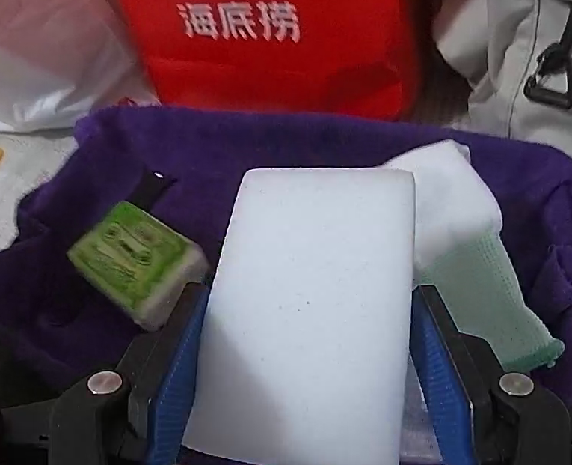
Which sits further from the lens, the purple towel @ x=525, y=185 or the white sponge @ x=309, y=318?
the purple towel
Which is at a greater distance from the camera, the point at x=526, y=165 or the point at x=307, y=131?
the point at x=307, y=131
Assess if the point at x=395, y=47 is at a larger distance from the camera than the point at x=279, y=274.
yes
